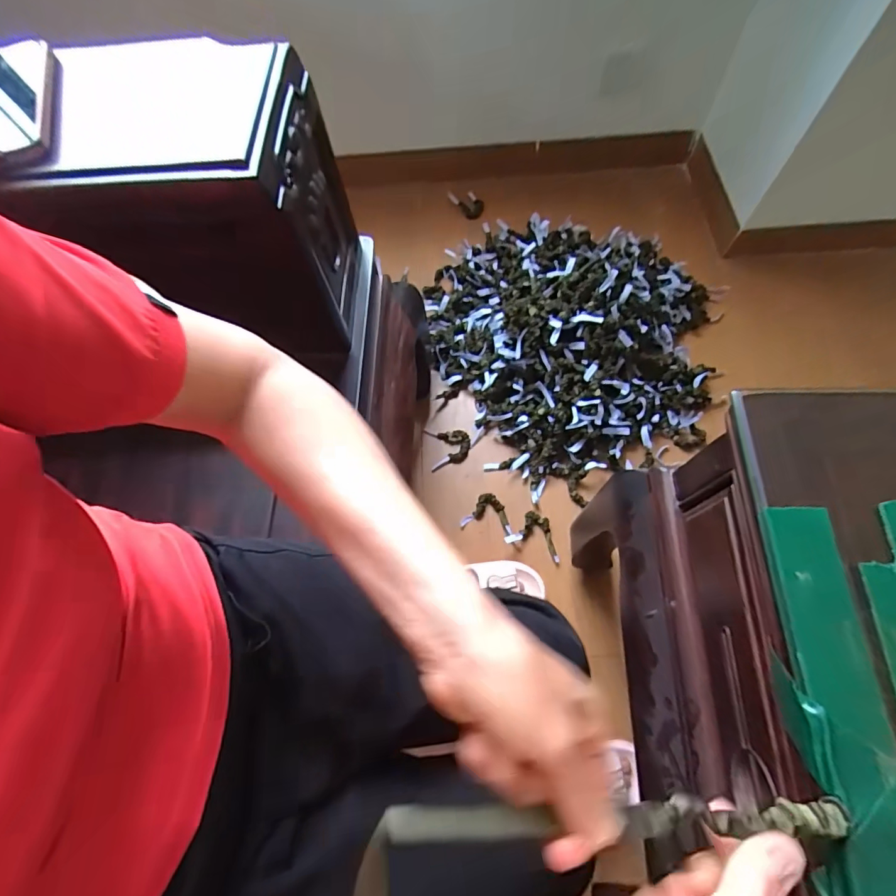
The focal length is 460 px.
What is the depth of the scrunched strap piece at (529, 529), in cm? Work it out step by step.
Opposite edges: (505, 537), (560, 561)
Physical size ≈ 11.9 cm
Size in the image = √((560 - 505)² + (561 - 537)²) = 60 px
Depth = focal length · physical size / size in the image = 460 · 11.9 / 60 = 91.2 cm
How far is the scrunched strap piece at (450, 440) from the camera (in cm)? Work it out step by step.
Opposite edges: (425, 434), (468, 434)
Physical size ≈ 9.5 cm
Size in the image = 468 - 425 = 43 px
Depth = focal length · physical size / size in the image = 460 · 9.5 / 43 = 101.6 cm
